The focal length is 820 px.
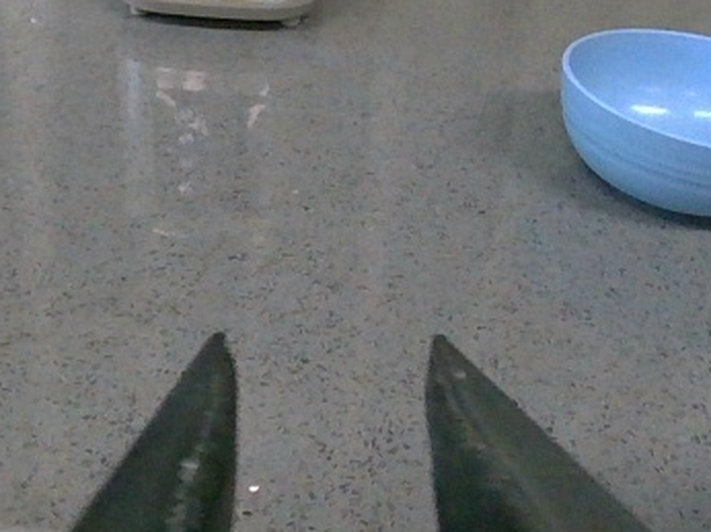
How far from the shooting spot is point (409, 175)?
1.409 feet

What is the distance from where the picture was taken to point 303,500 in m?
0.265

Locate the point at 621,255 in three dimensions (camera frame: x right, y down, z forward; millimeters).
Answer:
(119, -6, 393)

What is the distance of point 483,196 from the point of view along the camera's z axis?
42.0 cm

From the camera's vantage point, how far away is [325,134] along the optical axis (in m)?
0.455

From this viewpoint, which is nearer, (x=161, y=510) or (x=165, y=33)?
(x=161, y=510)

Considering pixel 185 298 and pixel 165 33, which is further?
pixel 165 33

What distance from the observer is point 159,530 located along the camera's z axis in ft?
0.223

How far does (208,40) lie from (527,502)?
51.5cm

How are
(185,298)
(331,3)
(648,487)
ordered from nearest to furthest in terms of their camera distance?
(648,487) → (185,298) → (331,3)

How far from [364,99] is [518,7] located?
0.757 ft

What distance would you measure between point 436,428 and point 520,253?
297mm

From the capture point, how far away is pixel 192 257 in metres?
0.353

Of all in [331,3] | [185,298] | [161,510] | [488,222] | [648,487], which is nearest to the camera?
[161,510]

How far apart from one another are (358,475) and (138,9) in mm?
407

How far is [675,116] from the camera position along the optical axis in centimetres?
47.6

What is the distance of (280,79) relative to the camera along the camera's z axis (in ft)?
1.670

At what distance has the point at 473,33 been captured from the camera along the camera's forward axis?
60.3 centimetres

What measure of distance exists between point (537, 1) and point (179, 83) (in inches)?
13.14

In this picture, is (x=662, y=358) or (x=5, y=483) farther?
(x=662, y=358)

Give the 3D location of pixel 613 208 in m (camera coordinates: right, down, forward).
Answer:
(0.126, -0.029, 0.424)

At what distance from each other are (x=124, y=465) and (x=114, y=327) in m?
0.249

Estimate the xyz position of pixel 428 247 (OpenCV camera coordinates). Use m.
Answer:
(0.032, -0.009, 0.381)
